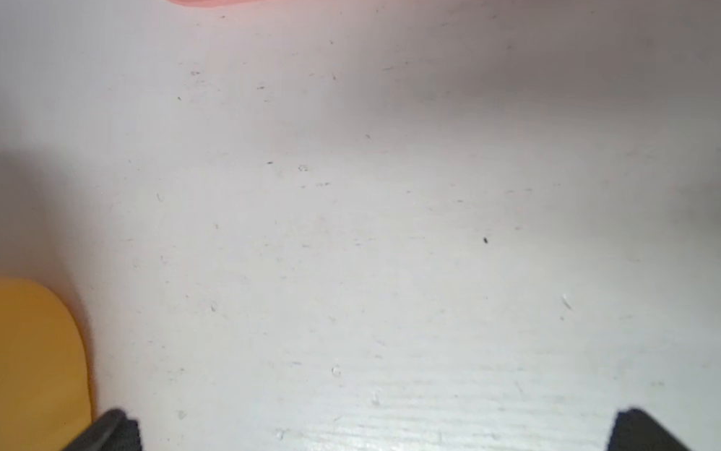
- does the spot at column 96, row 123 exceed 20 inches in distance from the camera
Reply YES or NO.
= NO
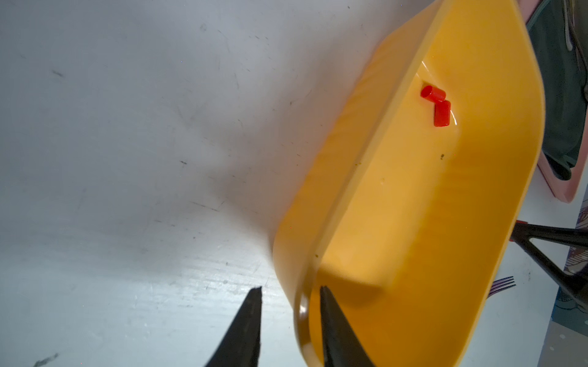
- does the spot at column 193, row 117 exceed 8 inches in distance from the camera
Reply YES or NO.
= NO
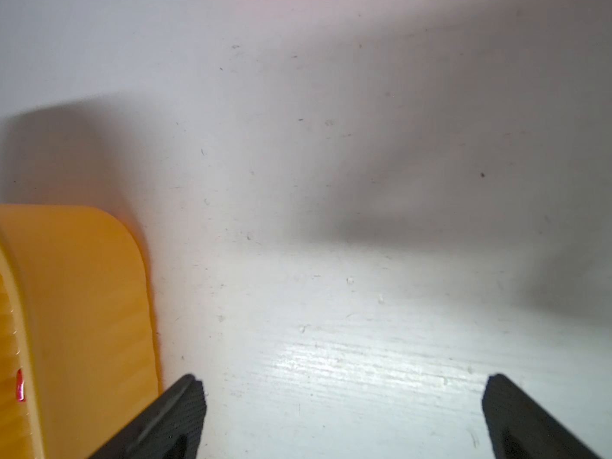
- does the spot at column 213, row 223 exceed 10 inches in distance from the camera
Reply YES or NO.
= NO
